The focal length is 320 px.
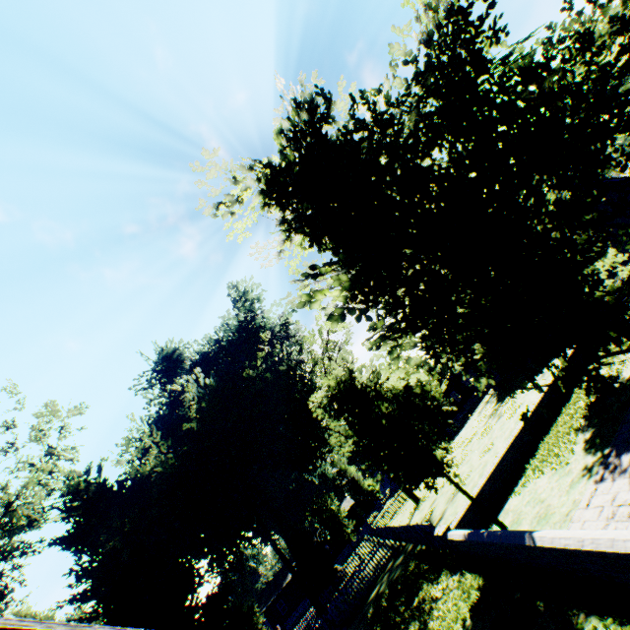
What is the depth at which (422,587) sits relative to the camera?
486 inches

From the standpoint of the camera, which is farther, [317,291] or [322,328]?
[322,328]

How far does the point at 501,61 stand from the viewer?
11.1ft

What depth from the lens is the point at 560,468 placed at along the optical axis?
9.61 meters

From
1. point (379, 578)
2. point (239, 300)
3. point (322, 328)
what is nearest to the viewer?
point (379, 578)

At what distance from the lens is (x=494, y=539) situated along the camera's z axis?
7828 millimetres

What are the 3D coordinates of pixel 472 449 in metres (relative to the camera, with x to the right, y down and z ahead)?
(12.03, 10.23, 23.98)

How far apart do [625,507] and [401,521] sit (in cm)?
2794

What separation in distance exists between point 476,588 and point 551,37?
1192 centimetres

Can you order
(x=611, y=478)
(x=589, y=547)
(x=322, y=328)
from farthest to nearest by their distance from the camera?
(x=322, y=328) > (x=611, y=478) > (x=589, y=547)

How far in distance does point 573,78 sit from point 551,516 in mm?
9789

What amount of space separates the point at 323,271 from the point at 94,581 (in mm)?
35595

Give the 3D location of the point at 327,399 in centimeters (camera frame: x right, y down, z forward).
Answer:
(48, 326, 1222)

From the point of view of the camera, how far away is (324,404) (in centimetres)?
1214

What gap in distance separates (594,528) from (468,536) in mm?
3900

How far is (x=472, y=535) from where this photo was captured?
9.19 meters

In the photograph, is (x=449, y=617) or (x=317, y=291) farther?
(x=449, y=617)

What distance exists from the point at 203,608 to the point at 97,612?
815 cm

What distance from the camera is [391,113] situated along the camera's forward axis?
10.7 feet

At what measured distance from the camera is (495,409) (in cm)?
2823

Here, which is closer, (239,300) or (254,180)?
(254,180)

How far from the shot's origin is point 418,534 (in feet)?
50.7

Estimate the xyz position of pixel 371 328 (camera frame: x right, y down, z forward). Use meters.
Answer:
(0.89, 0.21, 4.98)
